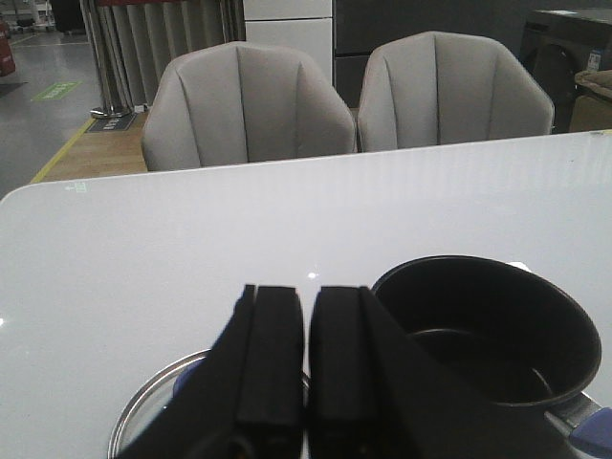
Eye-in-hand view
Quick one: depth of the point at (360,250) in centimetres? Answer: 62.6
The point at (185,341) vs the point at (215,86): is the first one farther from the camera? (Y/N) Answer: N
Guess how far the point at (74,404) is from the lens. Measure in centimetres. Answer: 42.2
Camera-to-point at (319,319) range in centimetres? Answer: 9.8
From the camera's point of view, is the point at (99,251) or the point at (305,72) farther away? Answer: point at (305,72)
